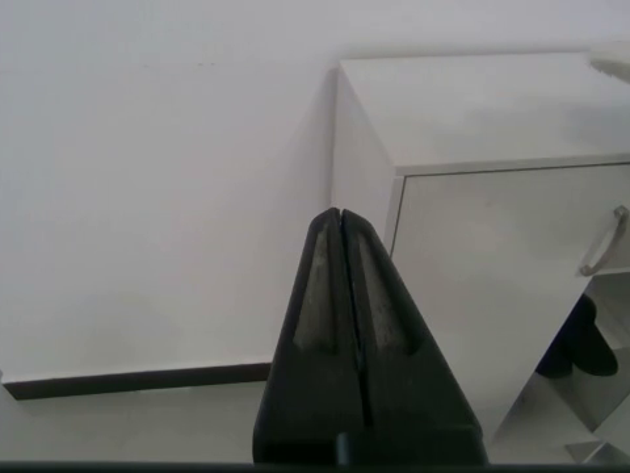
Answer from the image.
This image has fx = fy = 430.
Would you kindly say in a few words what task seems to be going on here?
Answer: Possibly opening or closing a cabinet
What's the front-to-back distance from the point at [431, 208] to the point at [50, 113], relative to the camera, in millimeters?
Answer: 156
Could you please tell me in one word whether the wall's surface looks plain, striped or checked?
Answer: Plain
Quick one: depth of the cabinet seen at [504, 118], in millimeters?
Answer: 457
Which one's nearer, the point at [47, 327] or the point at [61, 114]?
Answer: point at [61, 114]
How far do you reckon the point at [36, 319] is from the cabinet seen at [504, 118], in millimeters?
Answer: 890
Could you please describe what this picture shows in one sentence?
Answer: A closed black gripper points toward a white wall and a white cabinet with a curved handle, with a dark rounded object visible at the lower right.
